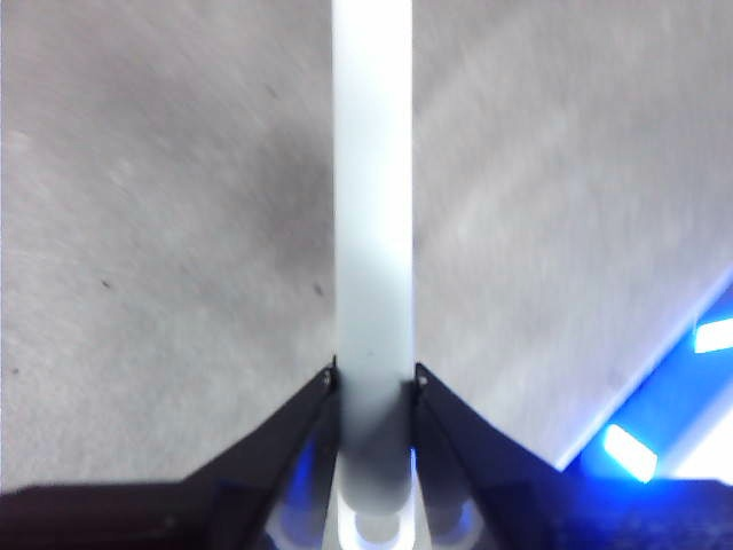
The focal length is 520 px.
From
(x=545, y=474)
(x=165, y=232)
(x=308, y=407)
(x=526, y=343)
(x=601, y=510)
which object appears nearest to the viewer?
(x=601, y=510)

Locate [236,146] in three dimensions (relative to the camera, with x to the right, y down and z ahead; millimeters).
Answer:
(-79, -74, 299)

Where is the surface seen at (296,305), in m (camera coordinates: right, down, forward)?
(-0.043, 0.016, 0.282)

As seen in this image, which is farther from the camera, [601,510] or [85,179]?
[85,179]

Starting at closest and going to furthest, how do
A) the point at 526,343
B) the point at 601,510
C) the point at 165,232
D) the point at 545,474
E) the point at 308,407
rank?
the point at 601,510
the point at 545,474
the point at 308,407
the point at 526,343
the point at 165,232

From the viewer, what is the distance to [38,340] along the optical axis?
30.0cm

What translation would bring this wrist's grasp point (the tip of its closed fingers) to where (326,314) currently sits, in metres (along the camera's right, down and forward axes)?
(-0.026, -0.006, 0.146)

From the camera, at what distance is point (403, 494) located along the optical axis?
0.116 meters

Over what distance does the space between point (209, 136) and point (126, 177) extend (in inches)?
2.15

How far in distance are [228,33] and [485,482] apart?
0.309 meters

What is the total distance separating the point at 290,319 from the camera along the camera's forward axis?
281 millimetres

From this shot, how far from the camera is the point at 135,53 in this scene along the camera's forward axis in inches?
12.49

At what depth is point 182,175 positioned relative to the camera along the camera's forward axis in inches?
11.86

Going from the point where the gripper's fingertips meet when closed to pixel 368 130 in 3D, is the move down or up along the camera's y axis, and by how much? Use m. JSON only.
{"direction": "up", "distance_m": 0.059}

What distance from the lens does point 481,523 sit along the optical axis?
7.5 centimetres

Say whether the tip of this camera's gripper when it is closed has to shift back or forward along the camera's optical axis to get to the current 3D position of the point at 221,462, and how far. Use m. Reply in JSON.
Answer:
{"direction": "back", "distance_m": 0.048}

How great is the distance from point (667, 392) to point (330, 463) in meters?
0.206

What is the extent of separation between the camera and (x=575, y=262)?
26.5 centimetres

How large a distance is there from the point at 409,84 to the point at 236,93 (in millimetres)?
218

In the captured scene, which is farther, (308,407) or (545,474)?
(308,407)

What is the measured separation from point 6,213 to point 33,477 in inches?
6.11

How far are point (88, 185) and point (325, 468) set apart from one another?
271mm

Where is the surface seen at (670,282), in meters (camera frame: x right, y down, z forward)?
(0.145, 0.003, 0.258)

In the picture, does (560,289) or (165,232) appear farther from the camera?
(165,232)

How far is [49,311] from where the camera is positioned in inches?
11.88

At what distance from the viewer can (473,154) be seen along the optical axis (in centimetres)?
28.0

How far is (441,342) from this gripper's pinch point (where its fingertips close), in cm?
14.1
